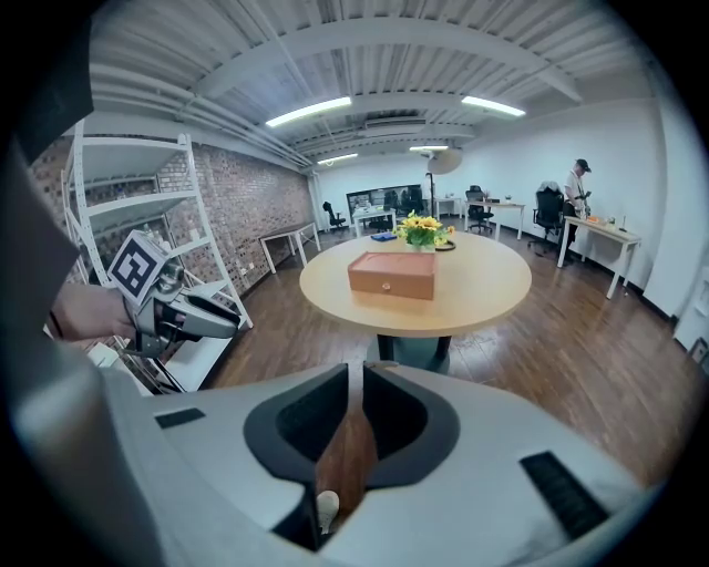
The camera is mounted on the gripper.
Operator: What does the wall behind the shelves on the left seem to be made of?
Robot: Brick
Operator: What depth would a depth sensor at the camera report for the spot located at x=392, y=276? Round it. Tell me briefly.
Robot: 0.4 m from the camera.
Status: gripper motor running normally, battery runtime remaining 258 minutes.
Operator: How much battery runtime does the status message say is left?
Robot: 258 minutes
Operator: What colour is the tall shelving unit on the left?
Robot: The shelving unit is white.
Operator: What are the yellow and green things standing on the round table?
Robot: A bunch of flowers
